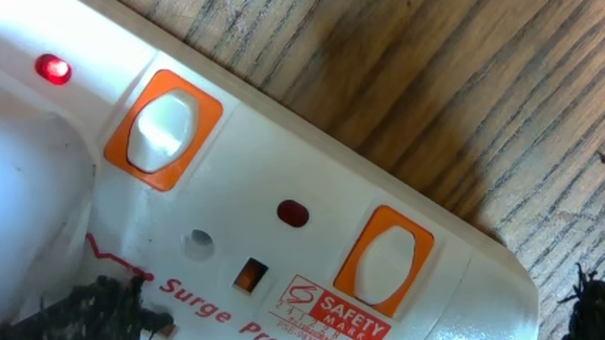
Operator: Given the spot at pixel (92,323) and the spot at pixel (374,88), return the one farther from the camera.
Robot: the spot at pixel (374,88)
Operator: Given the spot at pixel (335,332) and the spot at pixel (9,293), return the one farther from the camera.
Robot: the spot at pixel (335,332)
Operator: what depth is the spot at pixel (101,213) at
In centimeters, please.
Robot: roughly 10.2cm
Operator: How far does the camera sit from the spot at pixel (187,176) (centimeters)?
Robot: roughly 10.1cm
